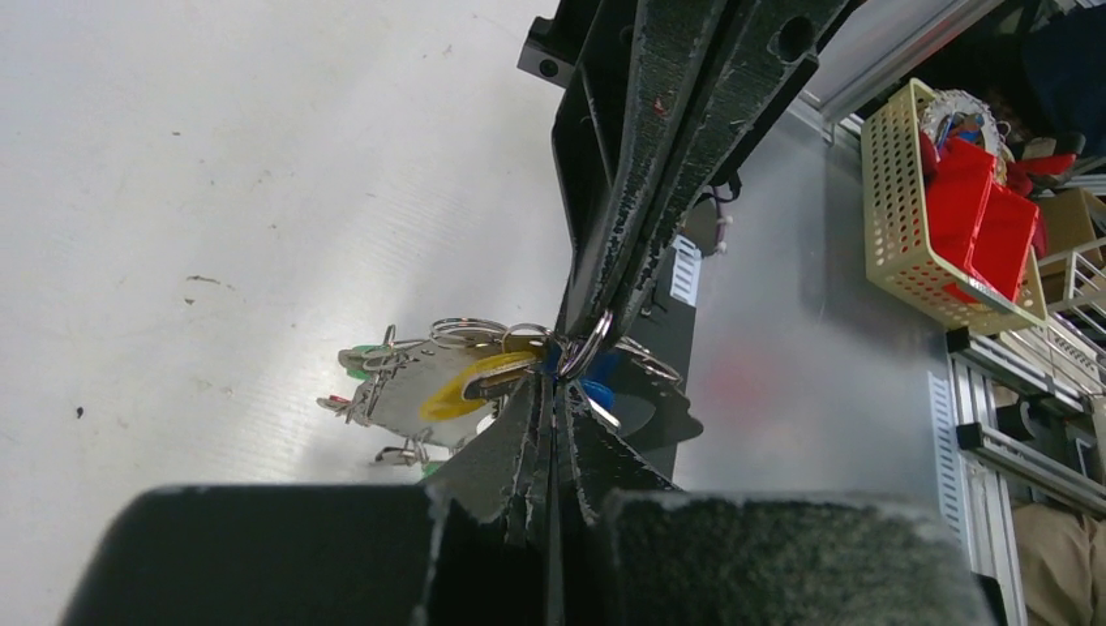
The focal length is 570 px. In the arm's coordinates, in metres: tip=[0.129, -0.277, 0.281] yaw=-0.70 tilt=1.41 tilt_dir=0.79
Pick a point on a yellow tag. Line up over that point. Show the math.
Yellow tag: at (448, 404)
Going straight down, the gripper lands at: (378, 527)
Error right in the image: about -0.021 m, after correcting for the viewing angle (in raw pixels, the point is right of the landing spot)
Error up in the image: about 0.002 m
Image right, in the arm's axes = (cos(yaw), sin(yaw)) = (cos(-0.70), sin(-0.70)) = (0.765, -0.644)
Image up, in the arm's axes = (-sin(yaw), cos(yaw)) = (0.644, 0.765)
Move = error right * image right + error up * image up = -0.021 * (0.765, -0.644) + 0.002 * (0.644, 0.765) = (-0.015, 0.015) m
Goal = tip + move = (0.129, -0.277) + (-0.015, 0.015) = (0.114, -0.262) m
Distance to move = sqrt((-0.015)^2 + 0.015^2) = 0.021 m
Lined up already (within 0.02 m)? 0.021 >= 0.02, so no
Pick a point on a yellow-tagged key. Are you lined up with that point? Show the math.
Yellow-tagged key: at (497, 371)
Going straight down, the gripper lands at: (378, 527)
Error right in the image: about -0.013 m, after correcting for the viewing angle (in raw pixels, the point is right of the landing spot)
Error up in the image: about 0.007 m
Image right, in the arm's axes = (cos(yaw), sin(yaw)) = (cos(-0.70), sin(-0.70)) = (0.765, -0.644)
Image up, in the arm's axes = (-sin(yaw), cos(yaw)) = (0.644, 0.765)
Move = error right * image right + error up * image up = -0.013 * (0.765, -0.644) + 0.007 * (0.644, 0.765) = (-0.005, 0.014) m
Goal = tip + move = (0.129, -0.277) + (-0.005, 0.014) = (0.124, -0.263) m
Distance to move = sqrt((-0.005)^2 + 0.014^2) = 0.015 m
Lined up (within 0.02 m)? 0.015 < 0.02, so yes
